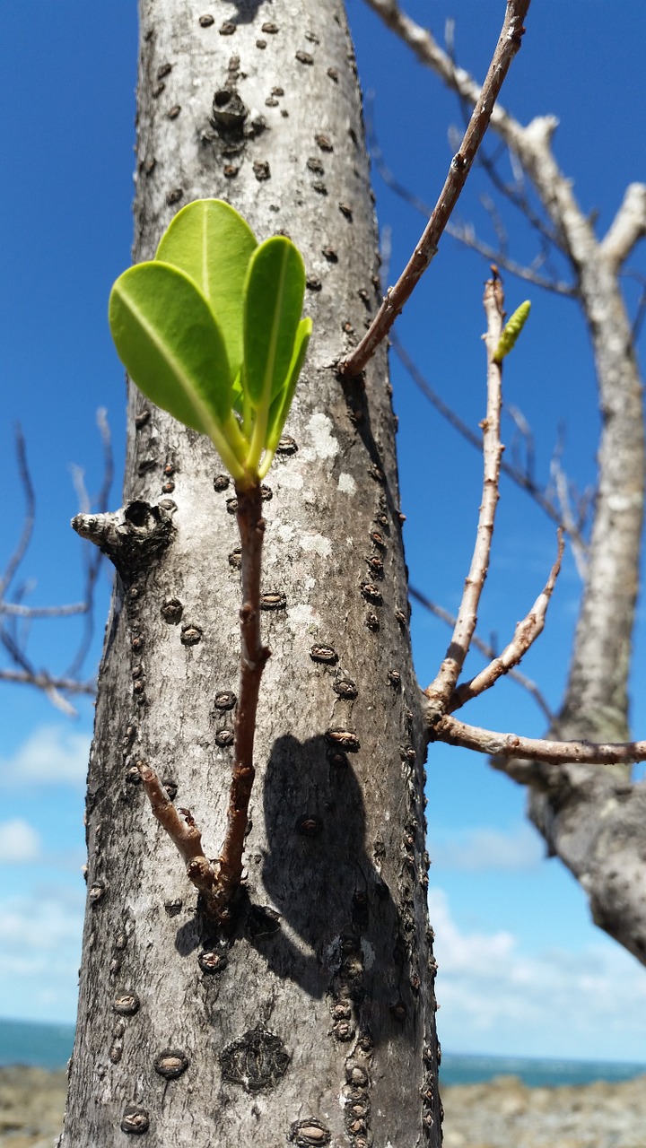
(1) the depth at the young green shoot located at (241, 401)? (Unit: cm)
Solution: 28.5 cm.
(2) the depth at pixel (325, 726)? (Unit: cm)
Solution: 33.1 cm.
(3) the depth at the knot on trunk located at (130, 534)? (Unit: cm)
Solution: 36.3 cm.
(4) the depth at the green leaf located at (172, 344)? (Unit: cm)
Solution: 26.5 cm.
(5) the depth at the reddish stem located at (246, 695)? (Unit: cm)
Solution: 26.7 cm.
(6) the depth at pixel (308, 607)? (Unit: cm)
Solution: 34.9 cm.
